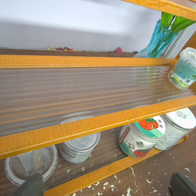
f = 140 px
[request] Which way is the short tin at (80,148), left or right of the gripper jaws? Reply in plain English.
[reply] Going by the photo, left.
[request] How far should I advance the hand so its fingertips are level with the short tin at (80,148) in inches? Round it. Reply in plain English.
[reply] 5 inches or so.
